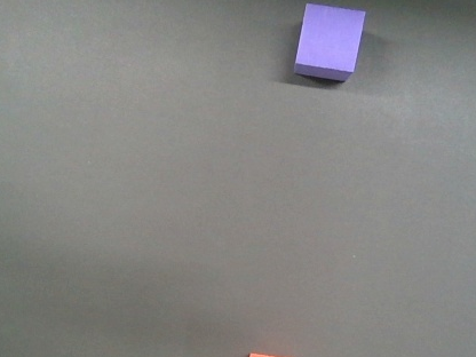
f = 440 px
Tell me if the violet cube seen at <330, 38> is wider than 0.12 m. no
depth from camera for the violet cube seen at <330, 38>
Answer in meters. 0.448 m
